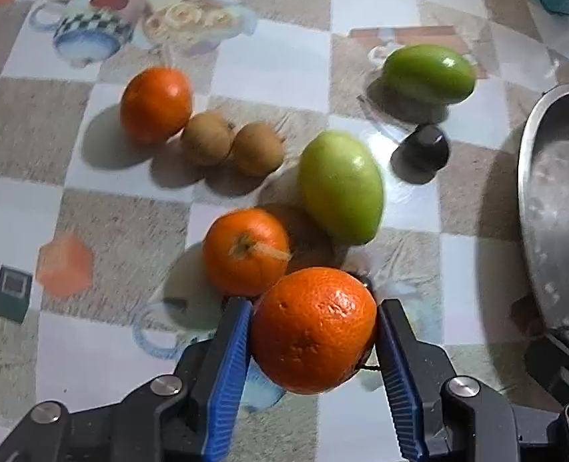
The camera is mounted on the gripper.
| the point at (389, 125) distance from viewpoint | 22.5 cm |
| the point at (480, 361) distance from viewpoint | 20.0 cm |
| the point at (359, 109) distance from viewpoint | 22.4 cm |
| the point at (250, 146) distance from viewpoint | 18.4 cm |
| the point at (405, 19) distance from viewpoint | 25.1 cm |
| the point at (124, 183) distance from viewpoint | 18.9 cm |
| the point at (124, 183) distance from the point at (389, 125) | 14.8 cm |
